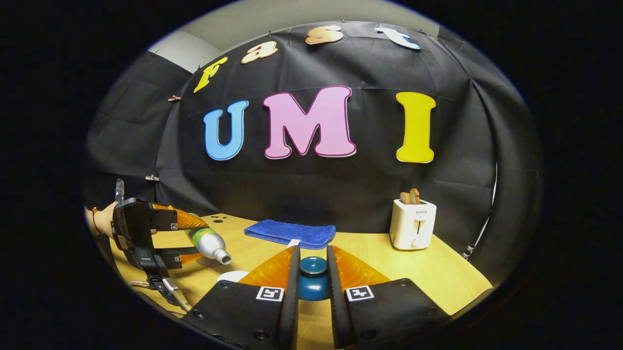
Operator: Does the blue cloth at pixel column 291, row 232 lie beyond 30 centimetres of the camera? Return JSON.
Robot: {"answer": true}
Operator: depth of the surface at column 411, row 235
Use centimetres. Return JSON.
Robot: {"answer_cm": 34.7}
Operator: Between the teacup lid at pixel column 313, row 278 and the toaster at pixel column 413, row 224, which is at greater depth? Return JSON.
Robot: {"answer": "toaster"}
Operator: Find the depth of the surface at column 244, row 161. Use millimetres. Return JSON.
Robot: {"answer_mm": 692}
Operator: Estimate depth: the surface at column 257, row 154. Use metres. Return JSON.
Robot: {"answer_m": 0.665}
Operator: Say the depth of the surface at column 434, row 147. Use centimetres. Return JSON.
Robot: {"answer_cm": 42.3}
